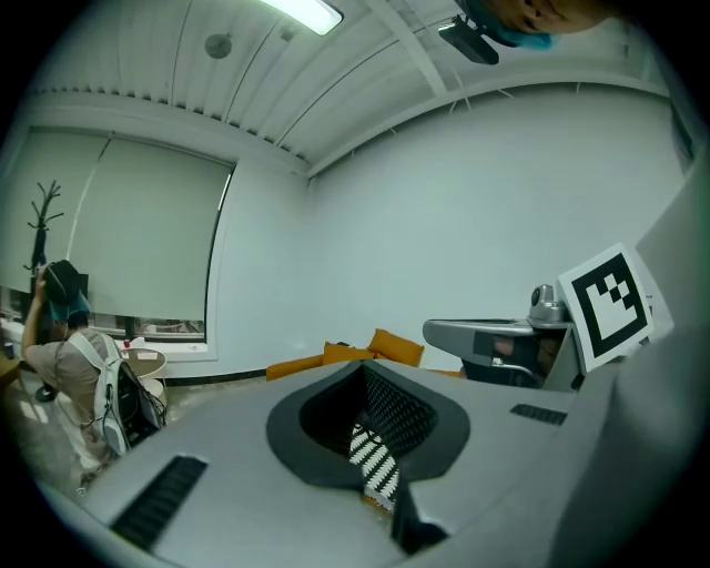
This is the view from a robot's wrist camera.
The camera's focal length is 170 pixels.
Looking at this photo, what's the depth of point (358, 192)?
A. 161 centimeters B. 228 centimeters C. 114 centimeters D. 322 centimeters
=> A
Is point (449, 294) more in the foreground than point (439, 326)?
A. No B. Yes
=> A
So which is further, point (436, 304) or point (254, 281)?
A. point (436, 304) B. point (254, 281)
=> B
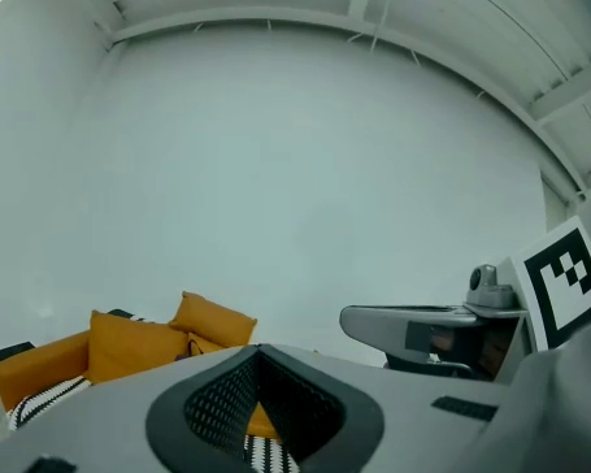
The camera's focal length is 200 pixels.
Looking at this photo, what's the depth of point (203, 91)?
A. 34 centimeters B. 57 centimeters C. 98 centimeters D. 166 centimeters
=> C
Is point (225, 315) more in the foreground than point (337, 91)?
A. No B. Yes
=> B
